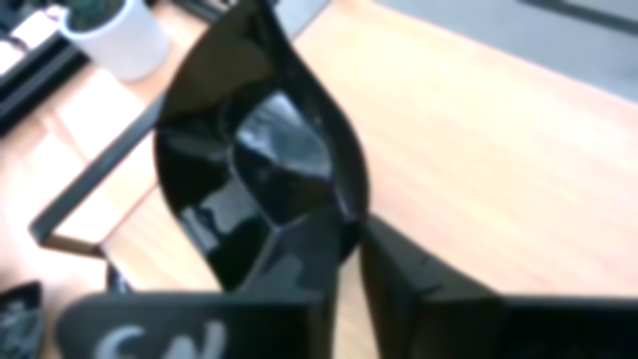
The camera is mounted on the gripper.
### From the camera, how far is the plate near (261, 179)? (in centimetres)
11.9cm, roughly.

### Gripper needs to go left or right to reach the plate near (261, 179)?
It's left for the plate near (261, 179).

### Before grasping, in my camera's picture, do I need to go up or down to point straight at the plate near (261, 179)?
Up, in the camera frame.

